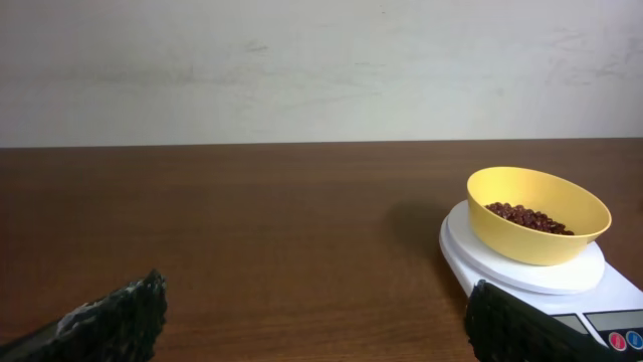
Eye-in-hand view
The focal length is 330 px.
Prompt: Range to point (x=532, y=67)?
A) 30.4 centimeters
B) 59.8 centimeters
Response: B)

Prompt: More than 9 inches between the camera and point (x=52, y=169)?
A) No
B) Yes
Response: B)

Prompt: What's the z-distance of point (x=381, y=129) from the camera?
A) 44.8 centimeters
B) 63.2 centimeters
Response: B)

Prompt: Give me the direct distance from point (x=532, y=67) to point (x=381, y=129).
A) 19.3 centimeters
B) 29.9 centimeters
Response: B)

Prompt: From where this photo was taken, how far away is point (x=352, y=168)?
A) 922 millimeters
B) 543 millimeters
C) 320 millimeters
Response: B)

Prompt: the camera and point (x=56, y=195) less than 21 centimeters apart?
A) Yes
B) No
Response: B)

